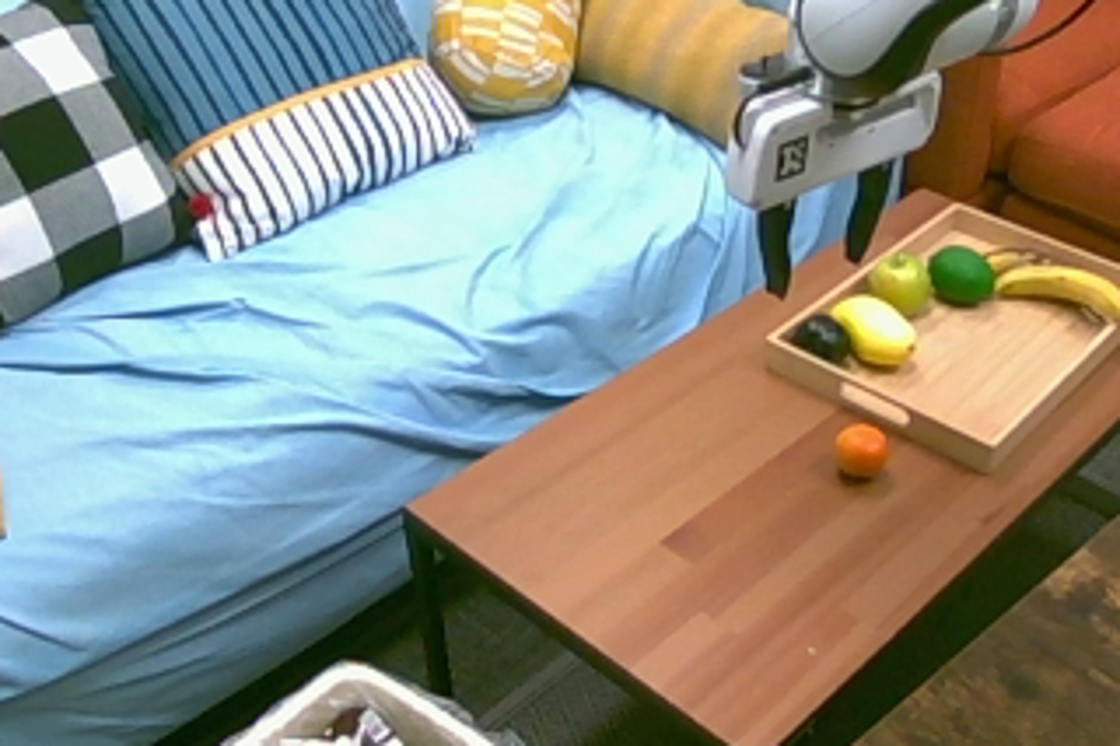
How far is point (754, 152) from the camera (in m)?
0.997
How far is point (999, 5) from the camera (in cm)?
89.7
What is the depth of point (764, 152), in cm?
99.8
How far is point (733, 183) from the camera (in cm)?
102.2
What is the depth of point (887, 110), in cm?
107.3
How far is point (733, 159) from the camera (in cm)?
101.5
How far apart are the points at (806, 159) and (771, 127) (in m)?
0.053
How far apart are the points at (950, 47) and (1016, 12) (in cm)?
6.9
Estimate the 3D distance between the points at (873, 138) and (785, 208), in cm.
9.0
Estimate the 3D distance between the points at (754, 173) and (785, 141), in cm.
3.4
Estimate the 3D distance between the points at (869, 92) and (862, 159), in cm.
20.0
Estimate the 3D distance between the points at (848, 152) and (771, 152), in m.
0.086
